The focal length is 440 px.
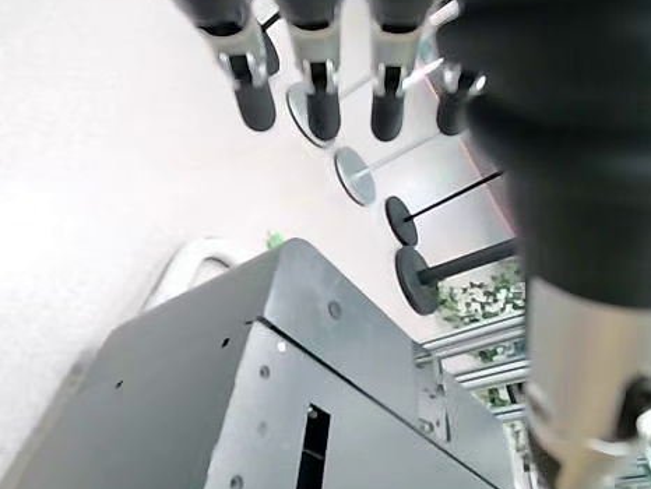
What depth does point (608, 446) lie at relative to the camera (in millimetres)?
67

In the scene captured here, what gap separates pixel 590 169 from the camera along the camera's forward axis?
2.00 inches

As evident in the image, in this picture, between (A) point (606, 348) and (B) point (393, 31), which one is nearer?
(A) point (606, 348)

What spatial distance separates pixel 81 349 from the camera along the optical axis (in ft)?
2.331

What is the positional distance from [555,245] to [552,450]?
1.65 inches

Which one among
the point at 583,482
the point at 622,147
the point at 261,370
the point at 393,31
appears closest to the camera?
the point at 622,147

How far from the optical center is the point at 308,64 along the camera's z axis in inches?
5.76

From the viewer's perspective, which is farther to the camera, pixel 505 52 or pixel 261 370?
pixel 261 370

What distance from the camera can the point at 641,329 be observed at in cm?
5.7

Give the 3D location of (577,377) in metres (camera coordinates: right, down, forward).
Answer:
(0.040, 0.021, 0.065)

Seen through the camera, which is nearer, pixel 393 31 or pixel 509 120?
pixel 509 120

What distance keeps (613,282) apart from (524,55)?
0.032 m

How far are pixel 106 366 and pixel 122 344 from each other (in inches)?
1.28

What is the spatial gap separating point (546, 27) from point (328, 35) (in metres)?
0.094

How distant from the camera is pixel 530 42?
53 millimetres

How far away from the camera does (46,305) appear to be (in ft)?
2.295

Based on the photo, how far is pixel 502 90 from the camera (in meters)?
0.060

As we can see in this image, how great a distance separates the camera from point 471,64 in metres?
0.064

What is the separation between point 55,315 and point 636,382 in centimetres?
78.7

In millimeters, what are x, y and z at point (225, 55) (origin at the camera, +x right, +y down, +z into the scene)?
(-28, -53, 132)

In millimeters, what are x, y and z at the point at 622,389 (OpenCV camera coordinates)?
(46, 22, 62)

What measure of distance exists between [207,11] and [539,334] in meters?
0.095

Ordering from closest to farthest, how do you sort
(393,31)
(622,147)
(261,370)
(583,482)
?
1. (622,147)
2. (583,482)
3. (393,31)
4. (261,370)
